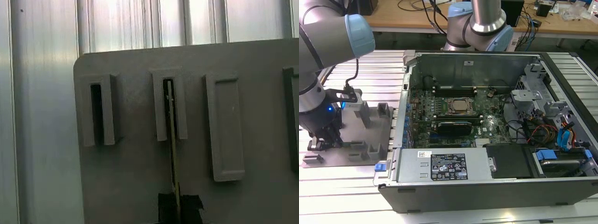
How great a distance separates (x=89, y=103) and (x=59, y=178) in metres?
0.057

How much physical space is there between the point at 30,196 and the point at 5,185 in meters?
0.016

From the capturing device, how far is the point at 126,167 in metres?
0.174

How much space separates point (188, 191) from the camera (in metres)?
0.172

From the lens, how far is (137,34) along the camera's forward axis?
0.586 ft

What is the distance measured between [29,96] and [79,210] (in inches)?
2.87

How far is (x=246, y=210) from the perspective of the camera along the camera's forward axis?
0.174 metres

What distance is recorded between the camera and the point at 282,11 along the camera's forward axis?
0.179 meters

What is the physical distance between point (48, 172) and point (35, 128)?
2.7 cm

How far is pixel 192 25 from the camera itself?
0.178m

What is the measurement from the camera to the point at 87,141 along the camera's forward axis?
0.153 m

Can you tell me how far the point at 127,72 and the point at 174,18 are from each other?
0.144ft

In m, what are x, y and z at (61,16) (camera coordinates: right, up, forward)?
(-0.052, 0.057, 0.179)

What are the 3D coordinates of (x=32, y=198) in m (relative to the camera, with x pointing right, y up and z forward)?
(-0.068, -0.050, 0.184)

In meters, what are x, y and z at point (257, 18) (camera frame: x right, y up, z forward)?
(0.065, 0.056, 0.177)

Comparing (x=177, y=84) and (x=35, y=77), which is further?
(x=35, y=77)

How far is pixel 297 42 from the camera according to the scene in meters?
0.169

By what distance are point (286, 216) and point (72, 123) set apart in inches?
5.20

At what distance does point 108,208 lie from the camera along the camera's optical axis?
6.92 inches

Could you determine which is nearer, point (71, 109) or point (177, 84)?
point (177, 84)
